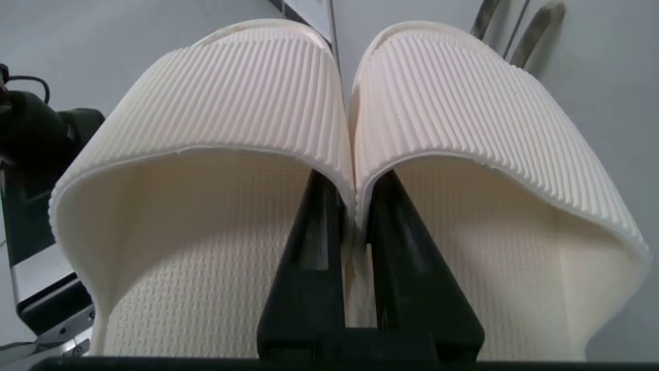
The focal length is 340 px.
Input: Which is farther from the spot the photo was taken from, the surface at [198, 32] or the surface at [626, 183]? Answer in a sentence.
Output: The farther one is the surface at [198, 32].
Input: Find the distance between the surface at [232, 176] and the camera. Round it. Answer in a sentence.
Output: Its depth is about 14 cm.
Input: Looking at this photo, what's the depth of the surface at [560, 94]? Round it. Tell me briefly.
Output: 26 cm from the camera.
